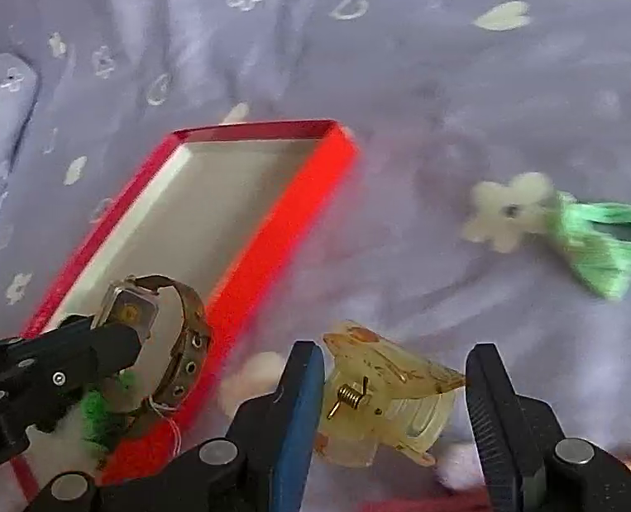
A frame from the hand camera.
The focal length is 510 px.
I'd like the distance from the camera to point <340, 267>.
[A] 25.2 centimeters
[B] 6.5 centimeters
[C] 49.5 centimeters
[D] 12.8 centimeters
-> [A] 25.2 centimeters
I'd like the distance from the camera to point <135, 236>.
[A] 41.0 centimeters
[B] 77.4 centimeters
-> [A] 41.0 centimeters
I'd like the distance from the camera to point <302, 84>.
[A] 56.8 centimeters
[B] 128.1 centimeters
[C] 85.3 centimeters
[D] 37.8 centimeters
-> [D] 37.8 centimeters
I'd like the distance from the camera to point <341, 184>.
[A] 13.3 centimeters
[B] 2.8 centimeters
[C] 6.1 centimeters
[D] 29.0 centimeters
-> [D] 29.0 centimeters
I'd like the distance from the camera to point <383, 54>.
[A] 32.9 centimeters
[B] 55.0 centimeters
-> [A] 32.9 centimeters
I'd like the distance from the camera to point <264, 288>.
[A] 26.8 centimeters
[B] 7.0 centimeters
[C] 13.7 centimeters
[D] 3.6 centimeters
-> [A] 26.8 centimeters
